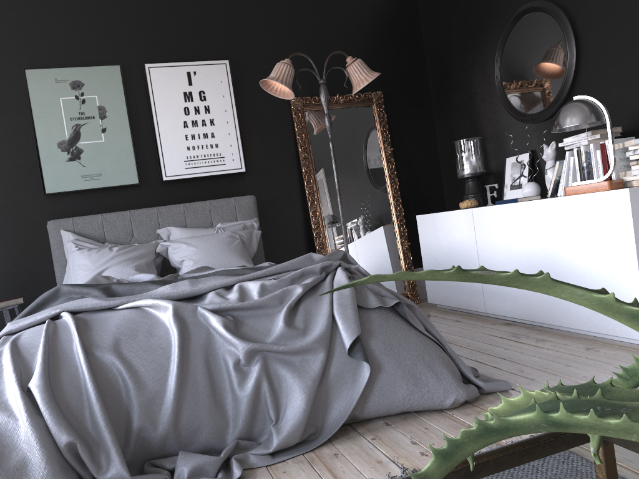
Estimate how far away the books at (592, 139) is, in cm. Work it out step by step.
Edges: (559, 143), (620, 135)
Real span: about 41.3 cm
Apparent span = sqrt((620 - 559)^2 + (143 - 135)^2) = 62 px
Focal length: about 550 px
Distance from the camera = focal length * real span / apparent span = 550 * 41.3 / 62 = 366.4 cm
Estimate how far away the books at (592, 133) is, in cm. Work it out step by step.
Edges: (563, 140), (621, 128)
Real span: about 39.7 cm
Apparent span = sqrt((621 - 563)^2 + (140 - 128)^2) = 59 px
Distance from the camera = focal length * real span / apparent span = 550 * 39.7 / 59 = 370.1 cm
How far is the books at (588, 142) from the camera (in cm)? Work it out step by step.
Edges: (564, 147), (607, 137)
Real span: about 29.8 cm
Apparent span = sqrt((607 - 564)^2 + (147 - 137)^2) = 44 px
Distance from the camera = focal length * real span / apparent span = 550 * 29.8 / 44 = 372.5 cm
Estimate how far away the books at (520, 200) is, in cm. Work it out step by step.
Edges: (495, 203), (540, 196)
Real span: about 33.2 cm
Apparent span = sqrt((540 - 495)^2 + (203 - 196)^2) = 46 px
Distance from the camera = focal length * real span / apparent span = 550 * 33.2 / 46 = 397.0 cm
